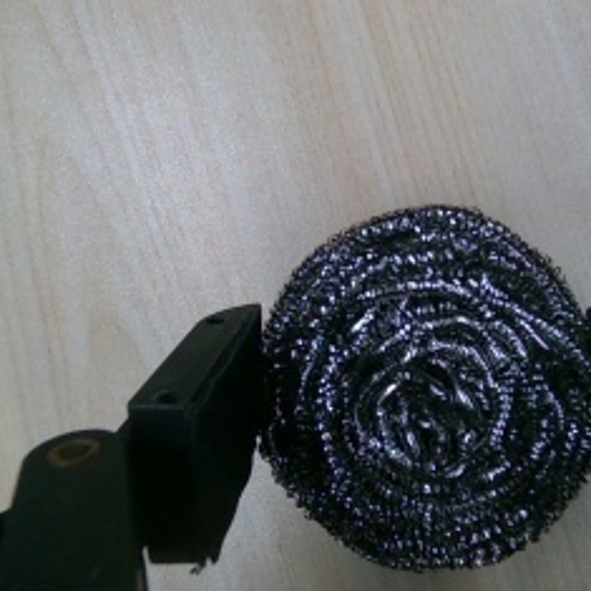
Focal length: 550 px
Could you tell me whether the round steel-wool scourer would fit into a gap 8.5 centimeters wide?
Answer: yes
Depth of the round steel-wool scourer from the viewer?
Answer: 7.6 centimeters
